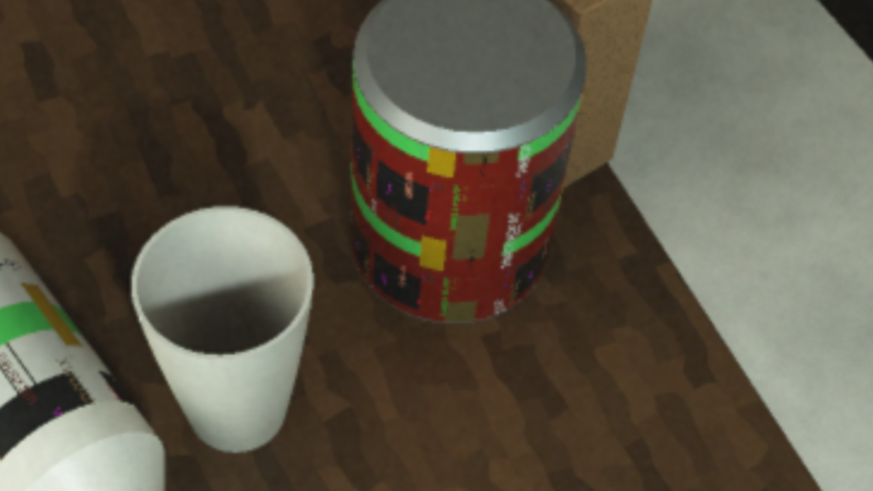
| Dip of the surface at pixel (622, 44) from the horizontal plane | 90° |
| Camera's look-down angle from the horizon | 56° |
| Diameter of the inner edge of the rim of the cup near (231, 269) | 5.3 centimeters |
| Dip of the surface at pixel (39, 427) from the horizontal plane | 5° |
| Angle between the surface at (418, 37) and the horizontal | 0° |
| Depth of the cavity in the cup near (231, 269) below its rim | 8.0 centimeters |
